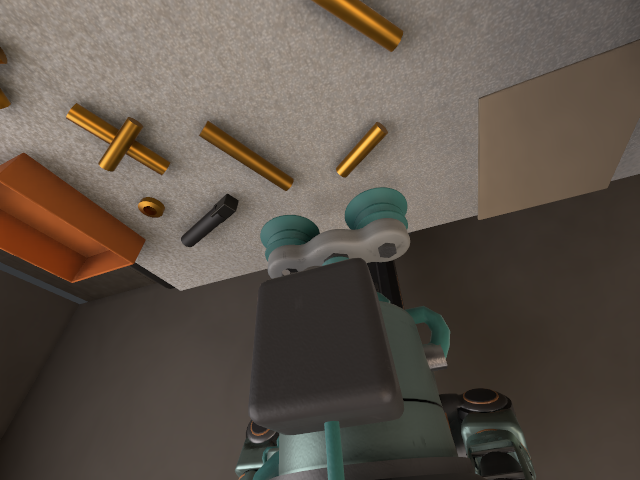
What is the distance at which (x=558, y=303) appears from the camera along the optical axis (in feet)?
3.297

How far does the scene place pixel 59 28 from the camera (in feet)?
0.911

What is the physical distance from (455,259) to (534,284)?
11.37 inches

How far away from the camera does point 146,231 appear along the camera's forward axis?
19.94 inches

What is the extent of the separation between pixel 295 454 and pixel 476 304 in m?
1.218

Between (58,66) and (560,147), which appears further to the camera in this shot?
(560,147)

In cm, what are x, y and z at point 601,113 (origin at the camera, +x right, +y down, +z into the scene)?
(33.6, -15.1, 34.2)

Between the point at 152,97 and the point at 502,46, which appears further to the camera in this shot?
the point at 152,97

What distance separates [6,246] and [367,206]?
618mm

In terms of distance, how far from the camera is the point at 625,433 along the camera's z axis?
30.27 inches

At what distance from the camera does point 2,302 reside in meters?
1.857

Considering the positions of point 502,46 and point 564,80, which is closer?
point 502,46

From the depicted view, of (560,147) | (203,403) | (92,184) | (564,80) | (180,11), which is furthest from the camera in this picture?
(203,403)

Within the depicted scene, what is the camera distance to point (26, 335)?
6.315ft

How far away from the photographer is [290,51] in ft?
0.963

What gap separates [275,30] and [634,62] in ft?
1.227

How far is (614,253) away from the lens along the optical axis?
102.9cm

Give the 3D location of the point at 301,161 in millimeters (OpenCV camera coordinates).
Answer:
(-26, -108, 396)

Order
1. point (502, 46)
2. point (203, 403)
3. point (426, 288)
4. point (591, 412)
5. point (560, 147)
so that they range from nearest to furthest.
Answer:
point (502, 46) < point (560, 147) < point (591, 412) < point (426, 288) < point (203, 403)

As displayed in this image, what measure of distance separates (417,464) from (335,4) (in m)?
0.315

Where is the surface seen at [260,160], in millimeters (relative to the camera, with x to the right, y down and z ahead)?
(-78, -105, 377)

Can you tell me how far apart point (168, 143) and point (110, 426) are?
174.0 cm

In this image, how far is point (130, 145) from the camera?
0.352m
